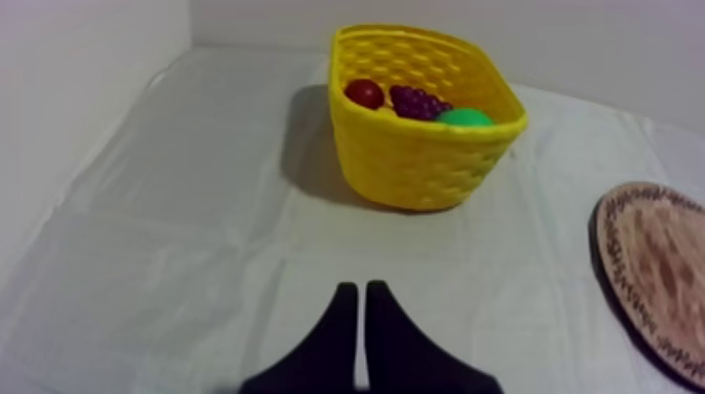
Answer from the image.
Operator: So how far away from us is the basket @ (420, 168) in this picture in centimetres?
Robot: 34.2
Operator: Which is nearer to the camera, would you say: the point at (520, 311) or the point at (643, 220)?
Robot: point at (520, 311)
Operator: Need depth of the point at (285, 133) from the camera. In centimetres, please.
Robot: 47.2
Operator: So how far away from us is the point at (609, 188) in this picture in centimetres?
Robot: 44.7
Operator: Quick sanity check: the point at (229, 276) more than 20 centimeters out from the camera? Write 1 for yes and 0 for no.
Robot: 1
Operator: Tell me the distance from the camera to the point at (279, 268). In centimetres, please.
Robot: 33.4
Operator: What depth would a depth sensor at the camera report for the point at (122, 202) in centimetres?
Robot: 37.9
